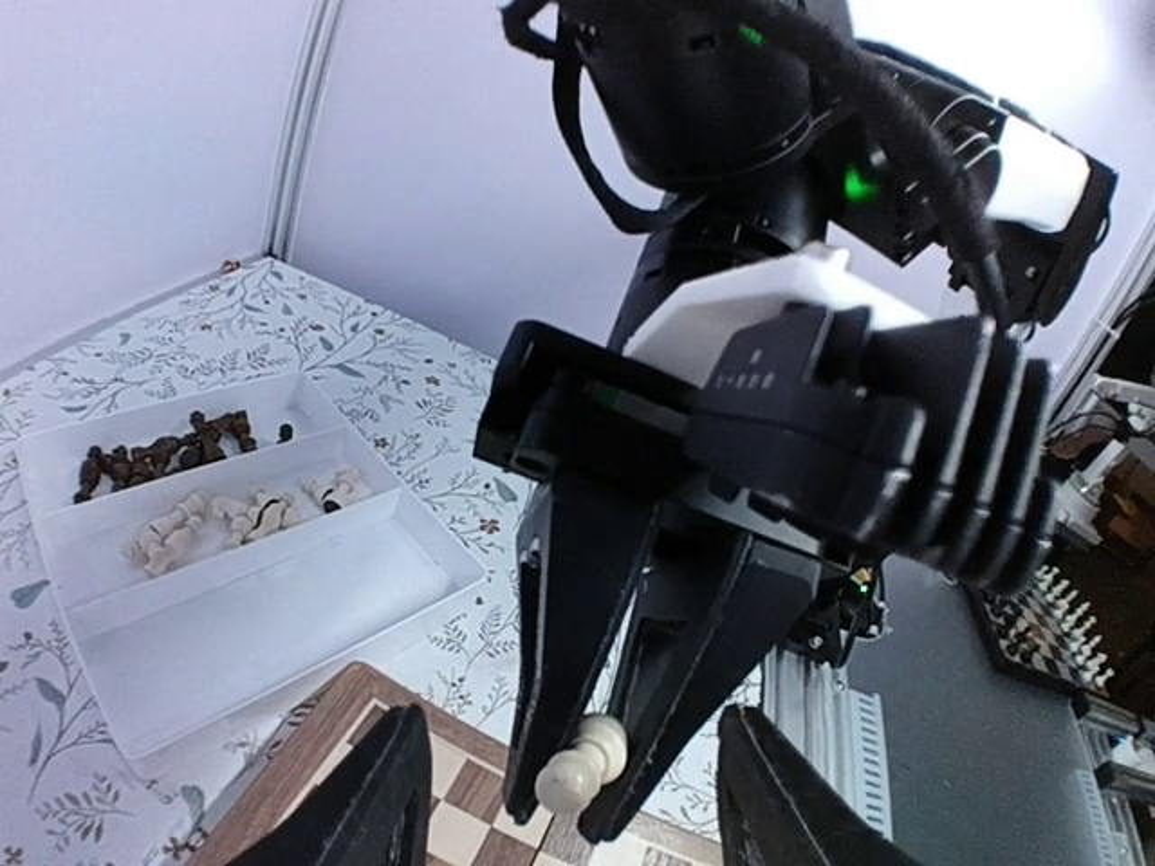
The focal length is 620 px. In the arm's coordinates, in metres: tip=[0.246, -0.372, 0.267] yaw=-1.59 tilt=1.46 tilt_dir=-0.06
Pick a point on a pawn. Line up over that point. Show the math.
Pawn: pixel (574, 774)
Going straight down, the gripper lands at: (574, 736)
Error right in the image ≈ 0.007 m
Error up in the image ≈ 0.001 m
Image right, in the arm's axes = (cos(yaw), sin(yaw)) = (cos(-1.59), sin(-1.59)) = (-0.019, -1.000)
Image up, in the arm's axes = (-sin(yaw), cos(yaw)) = (1.000, -0.019)
Move = error right × image right + error up × image up = 0.007 × (-0.019, -1.000) + 0.001 × (1.000, -0.019) = (0.001, -0.007) m
New position = tip + move = (0.246, -0.372) + (0.001, -0.007) = (0.247, -0.379) m
Length of the move = √(0.001² + (-0.007)²) = 0.007 m
Lined up already (within 0.02 m)? 0.007 < 0.02, so yes
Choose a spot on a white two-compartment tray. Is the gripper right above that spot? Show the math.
White two-compartment tray: pixel (213, 635)
Going straight down, the gripper lands at: (574, 736)
Error right in the image ≈ -0.143 m
Error up in the image ≈ 0.150 m
Image right, in the arm's axes = (cos(yaw), sin(yaw)) = (cos(-1.59), sin(-1.59)) = (-0.019, -1.000)
Image up, in the arm's axes = (-sin(yaw), cos(yaw)) = (1.000, -0.019)
Move = error right × image right + error up × image up = -0.143 × (-0.019, -1.000) + 0.150 × (1.000, -0.019) = (0.153, 0.140) m
New position = tip + move = (0.246, -0.372) + (0.153, 0.140) = (0.399, -0.232) m
Length of the move = √(0.153² + 0.140²) = 0.207 m
Lined up (within 0.02 m)? 0.207 ≥ 0.02, so no
